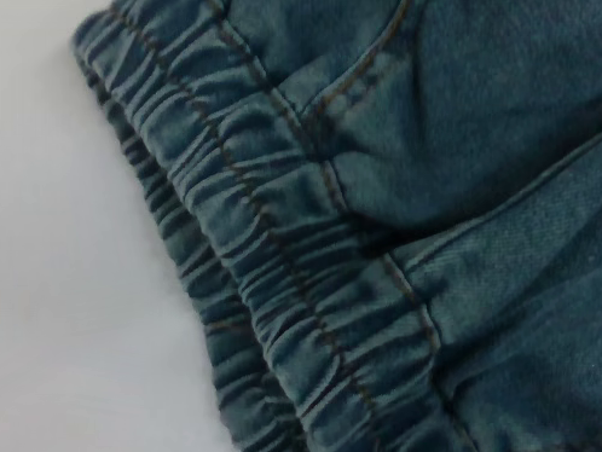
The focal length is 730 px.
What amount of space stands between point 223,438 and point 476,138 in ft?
0.398

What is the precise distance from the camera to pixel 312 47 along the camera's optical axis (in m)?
0.229

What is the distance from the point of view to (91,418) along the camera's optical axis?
9.25 inches

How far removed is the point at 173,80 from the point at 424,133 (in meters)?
0.078

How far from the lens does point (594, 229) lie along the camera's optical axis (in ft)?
0.659

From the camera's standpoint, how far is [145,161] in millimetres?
239

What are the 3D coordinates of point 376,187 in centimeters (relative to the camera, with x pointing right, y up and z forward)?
(2.3, 1.1, 22.1)

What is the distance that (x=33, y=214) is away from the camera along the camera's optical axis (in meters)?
0.242

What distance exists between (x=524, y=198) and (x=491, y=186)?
2.2 centimetres

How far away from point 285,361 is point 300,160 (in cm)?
6.1

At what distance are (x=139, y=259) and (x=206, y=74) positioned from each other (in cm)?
6.3

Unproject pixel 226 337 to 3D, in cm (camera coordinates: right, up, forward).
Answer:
(-2.3, -3.5, 23.0)

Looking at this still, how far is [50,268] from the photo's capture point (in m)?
0.240

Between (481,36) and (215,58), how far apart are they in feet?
0.264

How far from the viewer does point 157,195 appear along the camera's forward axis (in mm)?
238

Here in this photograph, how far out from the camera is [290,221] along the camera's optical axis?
0.715 ft

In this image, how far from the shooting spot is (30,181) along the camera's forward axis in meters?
0.243

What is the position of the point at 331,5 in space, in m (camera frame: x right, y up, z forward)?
(0.009, 0.068, 0.230)
